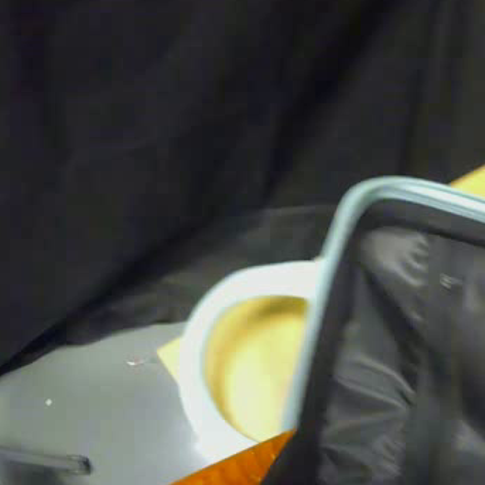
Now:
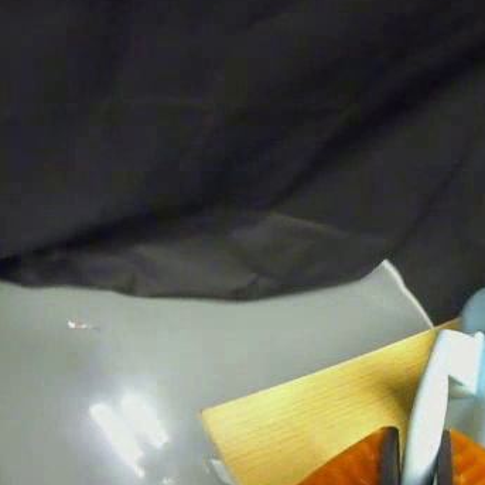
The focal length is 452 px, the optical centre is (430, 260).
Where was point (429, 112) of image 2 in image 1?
[354, 76]
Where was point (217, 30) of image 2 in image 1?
[128, 82]
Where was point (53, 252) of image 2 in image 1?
[97, 306]
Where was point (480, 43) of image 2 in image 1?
[364, 2]
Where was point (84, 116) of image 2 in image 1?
[60, 185]
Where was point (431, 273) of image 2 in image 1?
hidden
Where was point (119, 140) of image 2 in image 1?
[98, 193]
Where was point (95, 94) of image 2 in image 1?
[60, 165]
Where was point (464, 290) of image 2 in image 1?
hidden
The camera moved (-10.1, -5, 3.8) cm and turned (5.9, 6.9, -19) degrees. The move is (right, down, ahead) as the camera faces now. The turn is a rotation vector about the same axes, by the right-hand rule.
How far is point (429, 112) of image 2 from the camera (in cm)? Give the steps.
In image 1: (354, 76)
Lens distortion: too large to triangulate
Depth ≈ 69.3 cm
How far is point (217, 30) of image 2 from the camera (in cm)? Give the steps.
In image 1: (128, 82)
Lens distortion: too large to triangulate
Depth ≈ 35.2 cm
